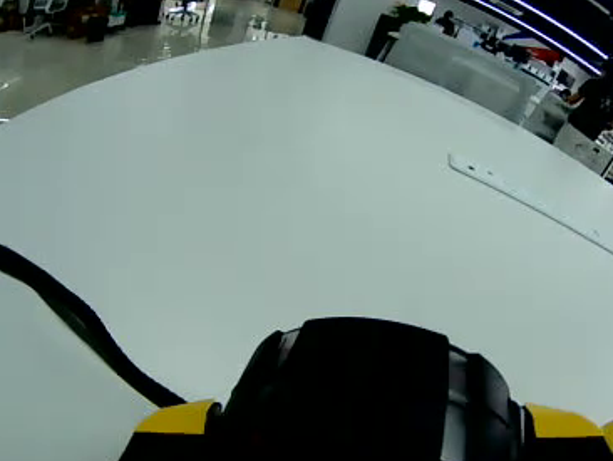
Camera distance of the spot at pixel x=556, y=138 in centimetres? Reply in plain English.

The depth is 239.4 cm.

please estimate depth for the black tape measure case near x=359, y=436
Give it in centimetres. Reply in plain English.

Somewhere near 5.8 cm.

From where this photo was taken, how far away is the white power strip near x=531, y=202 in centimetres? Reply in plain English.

Roughly 39.9 cm from the viewpoint.

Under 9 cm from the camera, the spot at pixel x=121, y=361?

no

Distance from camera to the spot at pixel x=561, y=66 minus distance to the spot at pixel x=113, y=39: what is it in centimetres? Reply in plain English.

130.8 cm behind.

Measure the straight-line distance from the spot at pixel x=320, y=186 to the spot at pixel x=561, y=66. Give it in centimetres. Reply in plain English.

I'd say 662.9 cm.

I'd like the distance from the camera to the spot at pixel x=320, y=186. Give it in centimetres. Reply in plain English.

28.5 cm.

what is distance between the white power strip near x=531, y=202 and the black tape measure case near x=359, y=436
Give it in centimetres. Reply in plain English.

Roughly 45.2 cm in a straight line.

